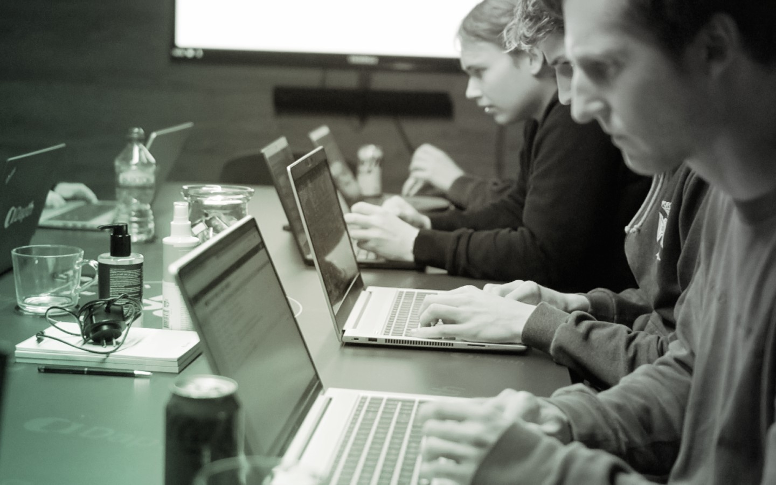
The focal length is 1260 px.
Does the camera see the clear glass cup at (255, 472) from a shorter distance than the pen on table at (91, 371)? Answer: yes
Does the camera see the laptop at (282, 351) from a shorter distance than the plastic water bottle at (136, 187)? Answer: yes
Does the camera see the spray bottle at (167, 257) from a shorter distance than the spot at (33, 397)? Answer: no
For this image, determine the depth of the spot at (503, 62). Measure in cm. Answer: approx. 232.3 cm
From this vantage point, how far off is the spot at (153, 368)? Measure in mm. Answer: approx. 1527 mm
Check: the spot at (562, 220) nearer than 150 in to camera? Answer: yes
